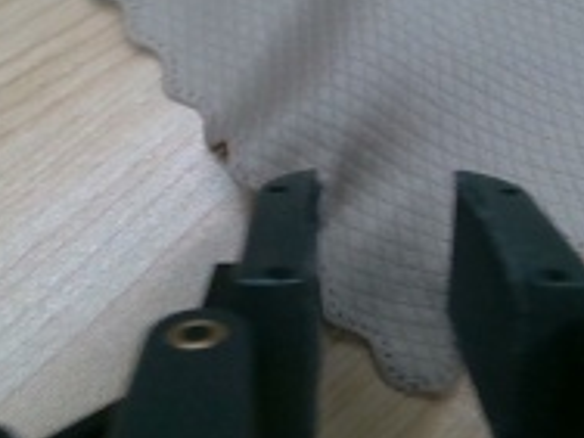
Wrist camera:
> distance camera the cloth @ (529, 4)
[centimetres] Use a full sentence.
The camera sees the cloth @ (529, 4) at a depth of 12.7 centimetres.
> How distant is the point at (94, 240) from the cloth @ (529, 4) (centimetres)? Use a full sentence.
The vector from the cloth @ (529, 4) to the point at (94, 240) has a length of 9.2 centimetres.
> what depth is the point at (243, 1) at
[centimetres] Use a full sentence.
From the look of it, the point at (243, 1) is 13.0 centimetres from the camera.
> Let me know the depth of the point at (424, 88). [centimetres] Use a full sentence.
The point at (424, 88) has a depth from the camera of 12.2 centimetres.
> How far is the point at (94, 240) from where the picture was taken (centimetres)? Use a full sentence.
In camera coordinates, the point at (94, 240) has a depth of 11.4 centimetres.
> How much distance separates the camera from the point at (439, 389) (centimetres)? Use a full sentence.
The point at (439, 389) is at a depth of 10.4 centimetres.
